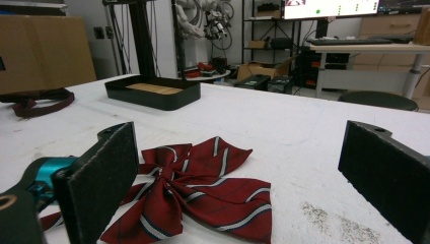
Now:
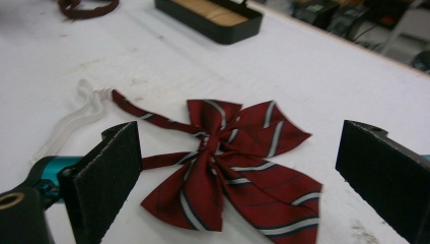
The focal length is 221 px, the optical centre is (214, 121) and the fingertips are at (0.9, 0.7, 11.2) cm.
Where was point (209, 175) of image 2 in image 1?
[166, 196]
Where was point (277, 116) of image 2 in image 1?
[223, 145]
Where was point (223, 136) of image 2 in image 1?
[176, 167]
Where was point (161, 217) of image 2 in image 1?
[123, 242]
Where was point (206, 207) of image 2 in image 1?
[166, 219]
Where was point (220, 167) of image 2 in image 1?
[175, 188]
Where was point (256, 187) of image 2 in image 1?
[211, 197]
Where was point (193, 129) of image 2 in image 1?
[148, 167]
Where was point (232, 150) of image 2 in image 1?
[186, 175]
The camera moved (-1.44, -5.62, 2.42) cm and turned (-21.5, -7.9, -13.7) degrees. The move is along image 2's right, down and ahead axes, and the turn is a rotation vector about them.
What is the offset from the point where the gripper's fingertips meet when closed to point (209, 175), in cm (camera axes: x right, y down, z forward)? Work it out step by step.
Same point in image 1: (166, 196)
Lens distortion: small
With the camera's turn undone = (166, 196) rotated by (21.5, 7.9, 13.7) degrees = (193, 101)
Parallax in y = 101 - 175 = -74 px
Pixels from centre = 101 - 121 = -20 px
Depth = (focal length * move down - pixels from centre * move ahead) / parallax = (221 * (-5.62) - (-20) * 2.42) / (-74) = (-1242.02 - (-48.4)) / (-74) = -1193.62 / (-74) = 16.1 cm
Right of the camera = (x - centre x) * depth / focal length = (209 - 214) * 16.1 / 221 = -0.4 cm
Down from the camera = (y - centre y) * depth / focal length = (175 - 121) * 16.1 / 221 = 3.9 cm
Offset = (right, down, depth) - fingertips = (-0.4, 3.9, 16.1) - (0.9, 0.7, 11.2) = (-1.3, 3.2, 4.9) cm
Would the fingertips close on that exact spot? no
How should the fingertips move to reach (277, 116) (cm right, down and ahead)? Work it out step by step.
Same point in image 1: (223, 145)
Lens distortion: small
With the camera's turn undone = (223, 145) rotated by (21.5, 7.9, 13.7) degrees = (259, 66)
Parallax in y = 66 - 116 = -50 px
Pixels from centre = 66 - 121 = -55 px
Depth = (focal length * move down - pixels from centre * move ahead) / parallax = (221 * (-5.62) - (-55) * 2.42) / (-50) = (-1242.02 - (-133.1)) / (-50) = -1108.92 / (-50) = 22.2 cm
Right of the camera = (x - centre x) * depth / focal length = (277 - 214) * 22.2 / 221 = 6.3 cm
Down from the camera = (y - centre y) * depth / focal length = (116 - 121) * 22.2 / 221 = -0.5 cm
Offset = (right, down, depth) - fingertips = (6.3, -0.5, 22.2) - (0.9, 0.7, 11.2) = (5.4, -1.2, 11.0) cm
Would the fingertips close on that exact spot? no
